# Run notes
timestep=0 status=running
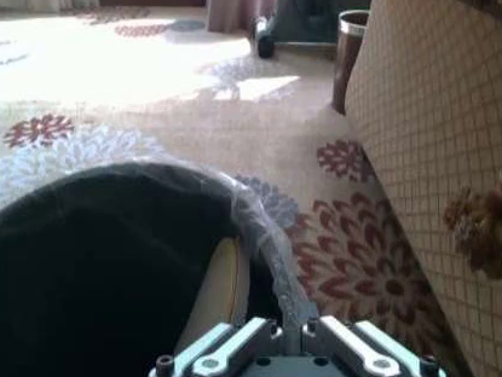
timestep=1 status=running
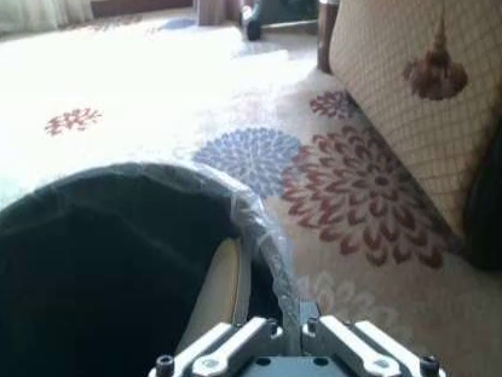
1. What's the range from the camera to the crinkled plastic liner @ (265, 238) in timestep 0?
The crinkled plastic liner @ (265, 238) in timestep 0 sits 7.8 inches from the camera.
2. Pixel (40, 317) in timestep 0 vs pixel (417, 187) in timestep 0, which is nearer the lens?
Out of pixel (40, 317) in timestep 0 and pixel (417, 187) in timestep 0, closest to the camera is pixel (40, 317) in timestep 0.
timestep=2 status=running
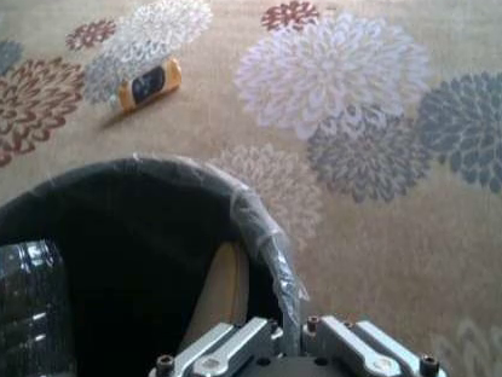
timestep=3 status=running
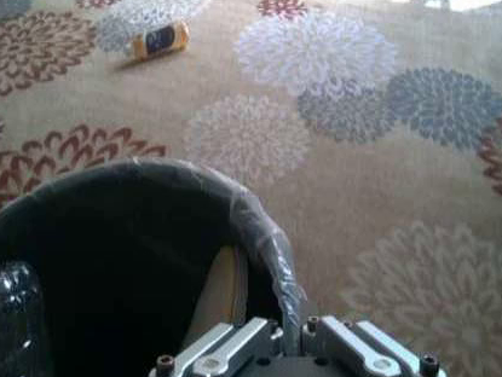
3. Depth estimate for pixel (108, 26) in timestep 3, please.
The scene depth at pixel (108, 26) in timestep 3 is 60.9 inches.
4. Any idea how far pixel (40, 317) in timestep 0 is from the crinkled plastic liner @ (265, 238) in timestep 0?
The Euclidean distance from pixel (40, 317) in timestep 0 to the crinkled plastic liner @ (265, 238) in timestep 0 measures 5.8 inches.
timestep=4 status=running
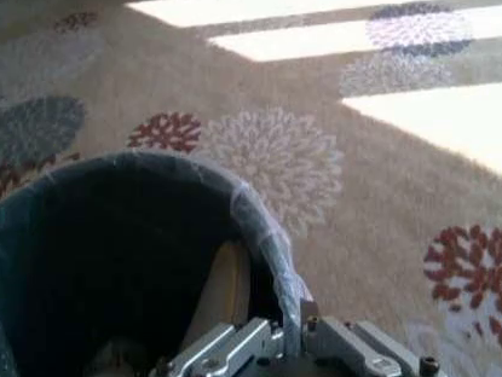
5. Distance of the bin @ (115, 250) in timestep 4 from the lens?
The distance between the lens and the bin @ (115, 250) in timestep 4 is 10.2 inches.
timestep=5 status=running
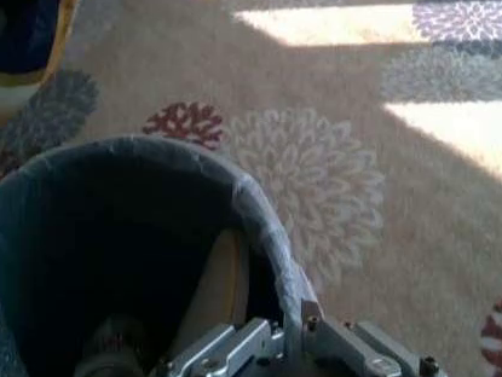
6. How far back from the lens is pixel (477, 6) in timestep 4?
Pixel (477, 6) in timestep 4 has a depth from the camera of 55.6 inches.
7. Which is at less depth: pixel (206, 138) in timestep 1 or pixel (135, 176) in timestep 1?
Of pixel (206, 138) in timestep 1 and pixel (135, 176) in timestep 1, the camera is closer to pixel (135, 176) in timestep 1.
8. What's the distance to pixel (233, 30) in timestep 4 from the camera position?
The distance from the camera to pixel (233, 30) in timestep 4 is 59.9 inches.
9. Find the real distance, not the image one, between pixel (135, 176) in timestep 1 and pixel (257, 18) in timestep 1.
Straight-line distance, pixel (135, 176) in timestep 1 to pixel (257, 18) in timestep 1: 85.6 inches.
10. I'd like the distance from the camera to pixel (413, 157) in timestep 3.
The distance from the camera to pixel (413, 157) in timestep 3 is 38.6 inches.
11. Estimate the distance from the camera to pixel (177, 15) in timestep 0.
From the lens, pixel (177, 15) in timestep 0 is about 100.6 inches away.
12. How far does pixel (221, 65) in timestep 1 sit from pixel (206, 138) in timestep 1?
Going straight from pixel (206, 138) in timestep 1 to pixel (221, 65) in timestep 1 covers 24.7 inches.
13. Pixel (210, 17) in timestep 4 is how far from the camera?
In camera coordinates, pixel (210, 17) in timestep 4 has a depth of 64.5 inches.
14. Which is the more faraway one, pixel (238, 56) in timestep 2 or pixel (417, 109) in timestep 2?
Of pixel (238, 56) in timestep 2 and pixel (417, 109) in timestep 2, the more distant from the viewpoint is pixel (238, 56) in timestep 2.
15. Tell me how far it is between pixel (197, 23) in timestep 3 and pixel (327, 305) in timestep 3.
Taking depth into account, pixel (197, 23) in timestep 3 and pixel (327, 305) in timestep 3 are 43.8 inches apart.
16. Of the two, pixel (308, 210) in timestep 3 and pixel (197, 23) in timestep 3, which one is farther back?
From the camera's viewpoint, the farther of pixel (308, 210) in timestep 3 and pixel (197, 23) in timestep 3 is pixel (197, 23) in timestep 3.
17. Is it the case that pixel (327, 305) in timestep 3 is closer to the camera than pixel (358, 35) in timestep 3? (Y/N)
Y.
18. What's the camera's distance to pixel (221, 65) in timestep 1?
The z-distance from the camera to pixel (221, 65) in timestep 1 is 75.3 inches.
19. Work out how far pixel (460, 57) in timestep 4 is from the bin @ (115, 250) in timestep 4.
The segment joining pixel (460, 57) in timestep 4 and the bin @ (115, 250) in timestep 4 has a length of 48.3 inches.
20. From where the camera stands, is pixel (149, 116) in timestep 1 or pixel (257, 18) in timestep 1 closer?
Of pixel (149, 116) in timestep 1 and pixel (257, 18) in timestep 1, the lower depth value goes to pixel (149, 116) in timestep 1.
